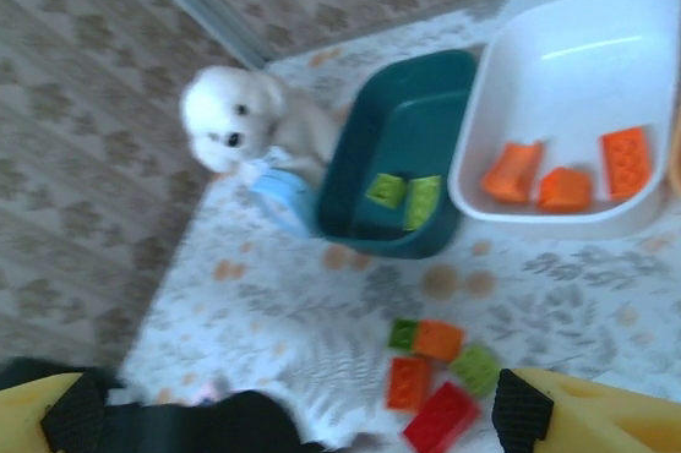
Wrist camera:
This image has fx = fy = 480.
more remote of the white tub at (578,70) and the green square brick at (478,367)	white tub
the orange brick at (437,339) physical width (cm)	4
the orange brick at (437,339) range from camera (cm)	43
